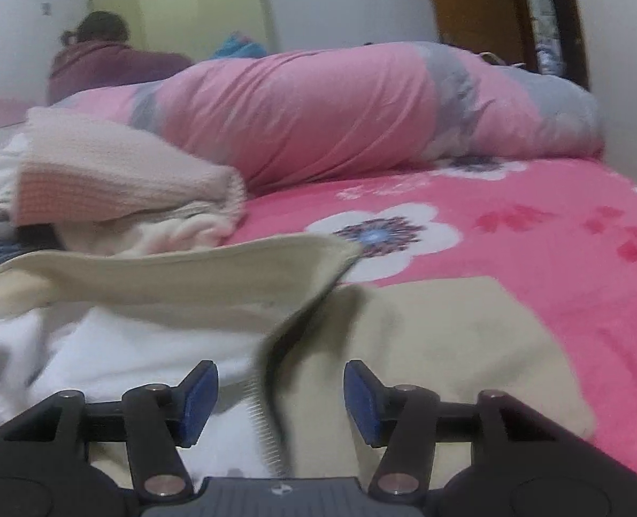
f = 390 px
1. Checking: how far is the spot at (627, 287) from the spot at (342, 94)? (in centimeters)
58.9 centimeters.
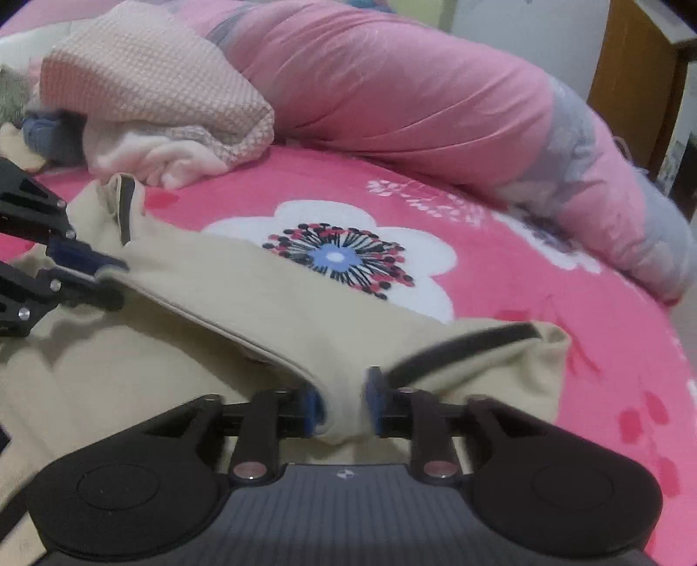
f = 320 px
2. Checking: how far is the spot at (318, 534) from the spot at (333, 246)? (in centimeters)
28.9 centimeters.
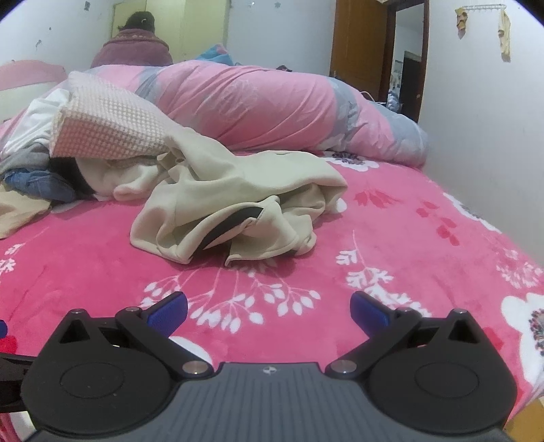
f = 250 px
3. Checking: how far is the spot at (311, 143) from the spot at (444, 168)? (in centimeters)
131.2 centimeters.
